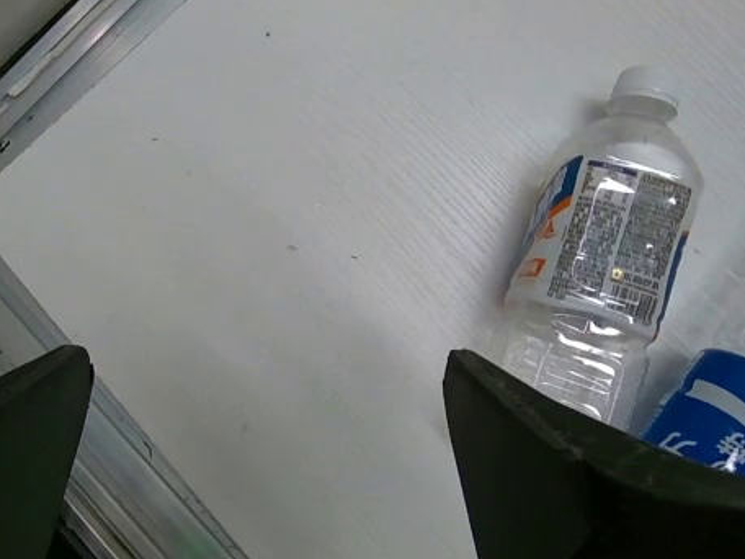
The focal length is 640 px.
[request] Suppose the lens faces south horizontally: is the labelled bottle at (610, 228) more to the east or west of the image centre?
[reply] West
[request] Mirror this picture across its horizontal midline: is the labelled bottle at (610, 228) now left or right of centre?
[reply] Right
